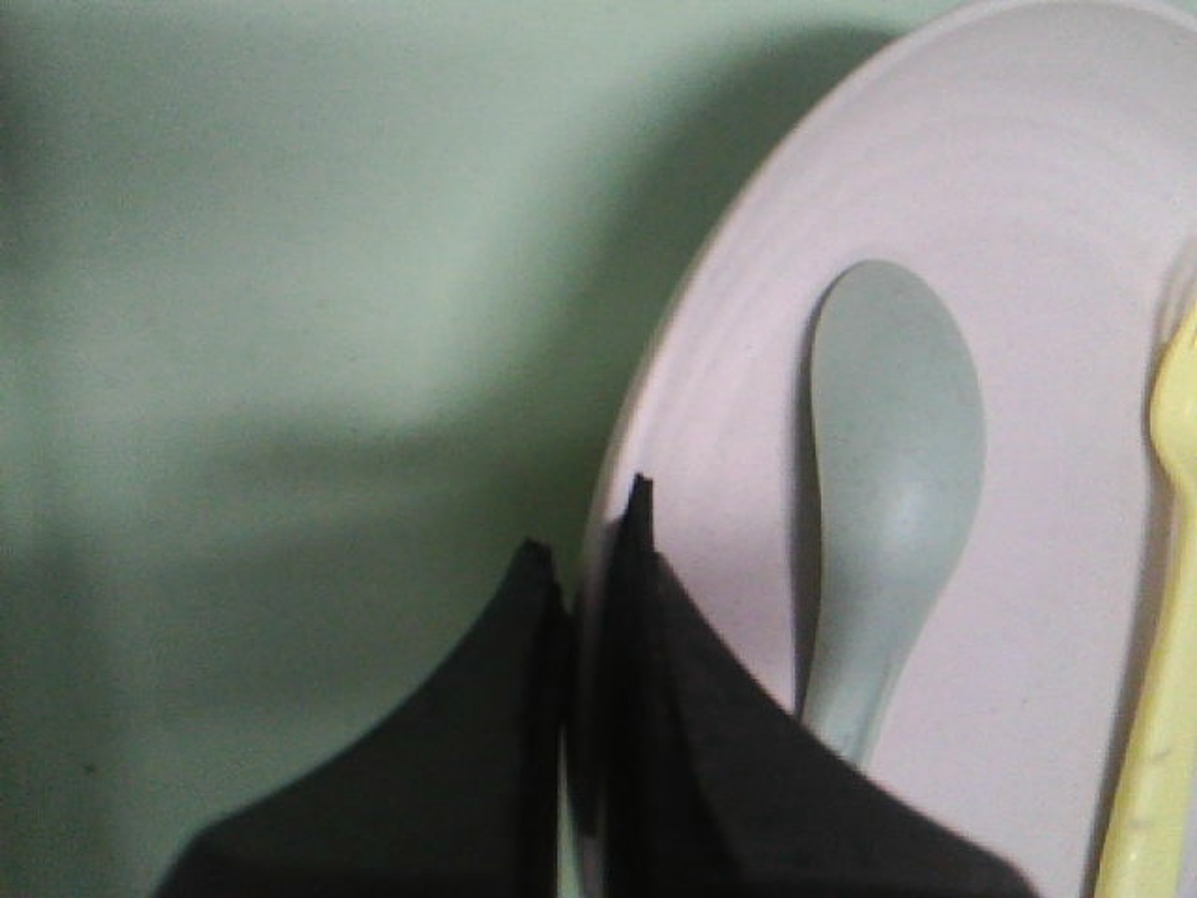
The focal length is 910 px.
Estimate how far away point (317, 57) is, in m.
0.14
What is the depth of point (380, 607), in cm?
14.3
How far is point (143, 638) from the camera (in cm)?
12.5
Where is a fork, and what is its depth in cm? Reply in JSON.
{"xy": [1145, 837], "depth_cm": 21.5}
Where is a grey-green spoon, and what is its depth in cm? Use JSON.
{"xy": [894, 391], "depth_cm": 16.8}
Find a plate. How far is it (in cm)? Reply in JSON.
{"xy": [1007, 154], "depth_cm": 17.9}
